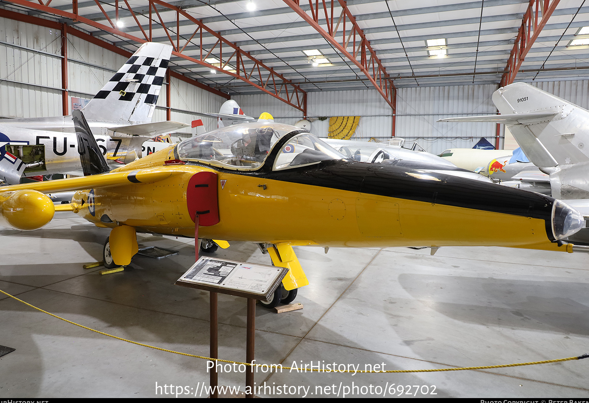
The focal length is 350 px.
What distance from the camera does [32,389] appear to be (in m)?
2.57

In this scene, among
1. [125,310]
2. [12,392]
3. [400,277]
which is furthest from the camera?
[400,277]

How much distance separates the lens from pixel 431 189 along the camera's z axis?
2.77 meters

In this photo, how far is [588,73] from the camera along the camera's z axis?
20.8 m

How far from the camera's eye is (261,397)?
2527 millimetres

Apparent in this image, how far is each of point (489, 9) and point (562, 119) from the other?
353 inches

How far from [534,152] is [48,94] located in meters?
19.2

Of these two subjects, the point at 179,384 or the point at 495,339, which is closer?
the point at 179,384

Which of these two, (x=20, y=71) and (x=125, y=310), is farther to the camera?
(x=20, y=71)

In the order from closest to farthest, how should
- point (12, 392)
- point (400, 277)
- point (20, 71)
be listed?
point (12, 392), point (400, 277), point (20, 71)

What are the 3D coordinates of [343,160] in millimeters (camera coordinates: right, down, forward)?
(482, -401, 3468)

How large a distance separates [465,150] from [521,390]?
60.7 ft

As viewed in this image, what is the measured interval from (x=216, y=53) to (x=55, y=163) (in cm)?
1199

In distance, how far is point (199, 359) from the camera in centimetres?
305

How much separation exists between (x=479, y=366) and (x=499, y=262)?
4.04 m

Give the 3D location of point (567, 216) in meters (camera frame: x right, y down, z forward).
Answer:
(1.93, 0.11, 2.49)

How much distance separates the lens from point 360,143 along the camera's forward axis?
8.60 meters

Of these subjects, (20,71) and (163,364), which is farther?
(20,71)

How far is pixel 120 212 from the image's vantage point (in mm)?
4870

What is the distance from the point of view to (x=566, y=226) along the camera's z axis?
248 cm

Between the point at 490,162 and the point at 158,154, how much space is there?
16973 millimetres

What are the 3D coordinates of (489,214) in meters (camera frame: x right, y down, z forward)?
(1.44, 0.10, 2.60)

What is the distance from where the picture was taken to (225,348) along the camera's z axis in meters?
3.19
